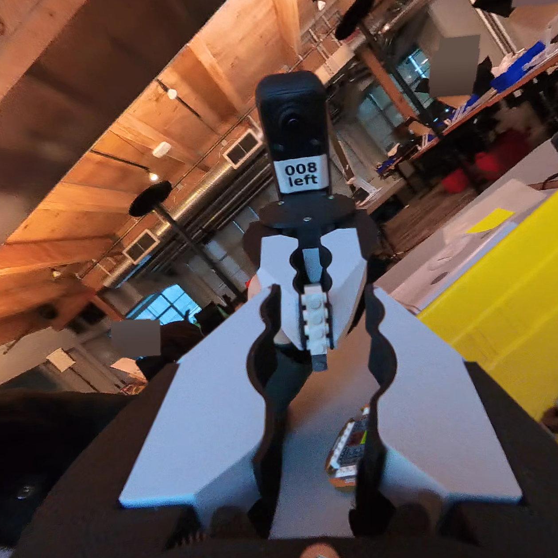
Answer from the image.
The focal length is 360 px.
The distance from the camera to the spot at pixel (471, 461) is 6 cm.
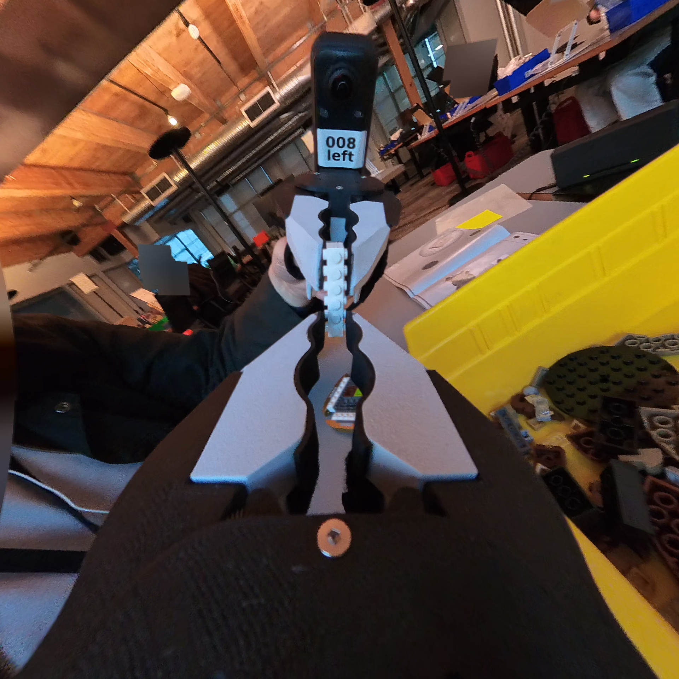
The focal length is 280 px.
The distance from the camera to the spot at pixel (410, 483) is 6 cm.
